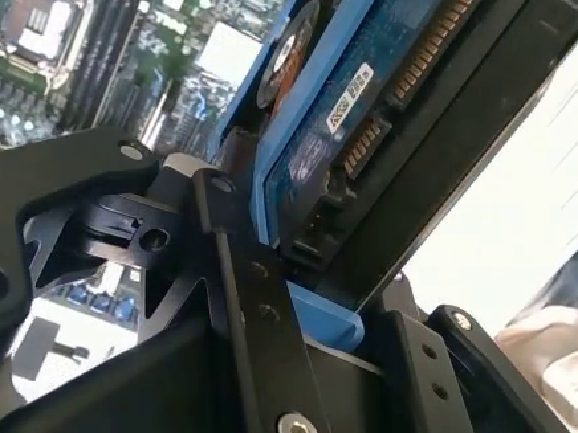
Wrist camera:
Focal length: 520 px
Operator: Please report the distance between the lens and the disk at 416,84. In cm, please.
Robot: 9.1 cm
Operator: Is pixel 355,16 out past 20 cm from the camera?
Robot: nope
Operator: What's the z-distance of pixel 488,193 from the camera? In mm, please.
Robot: 566 mm
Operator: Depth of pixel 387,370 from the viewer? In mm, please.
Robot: 95 mm
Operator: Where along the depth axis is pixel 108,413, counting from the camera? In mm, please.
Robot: 62 mm
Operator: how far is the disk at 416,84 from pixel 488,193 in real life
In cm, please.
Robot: 51.2 cm
